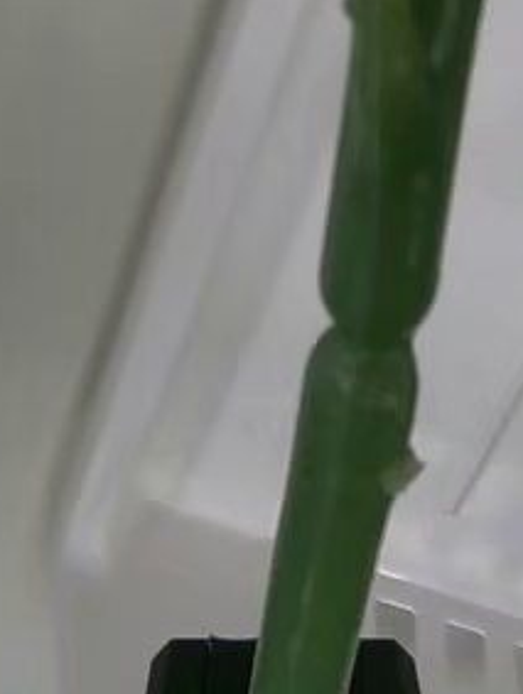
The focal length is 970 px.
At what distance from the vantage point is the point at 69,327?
319 millimetres

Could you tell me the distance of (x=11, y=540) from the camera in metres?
0.37

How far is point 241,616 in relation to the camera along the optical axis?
1.056 feet

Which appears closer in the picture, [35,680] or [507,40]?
[507,40]

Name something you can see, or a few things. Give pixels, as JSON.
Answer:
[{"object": "green rose stem", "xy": [428, 18]}]

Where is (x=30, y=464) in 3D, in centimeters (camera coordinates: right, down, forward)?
(-8.1, 4.0, 35.1)

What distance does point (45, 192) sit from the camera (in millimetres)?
293

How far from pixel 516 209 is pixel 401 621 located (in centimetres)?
14.9

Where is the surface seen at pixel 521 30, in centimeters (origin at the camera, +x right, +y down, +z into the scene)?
(6.9, -8.3, 24.4)

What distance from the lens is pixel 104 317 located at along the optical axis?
0.32 metres

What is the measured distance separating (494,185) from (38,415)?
0.17 meters

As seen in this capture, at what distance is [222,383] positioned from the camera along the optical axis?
12.28 inches

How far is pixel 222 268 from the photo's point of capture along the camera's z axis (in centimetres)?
28.9

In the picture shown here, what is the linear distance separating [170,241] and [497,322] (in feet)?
0.34

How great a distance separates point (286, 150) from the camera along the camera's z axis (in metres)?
0.27

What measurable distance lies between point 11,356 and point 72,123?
0.288ft

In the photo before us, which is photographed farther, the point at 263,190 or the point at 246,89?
the point at 263,190
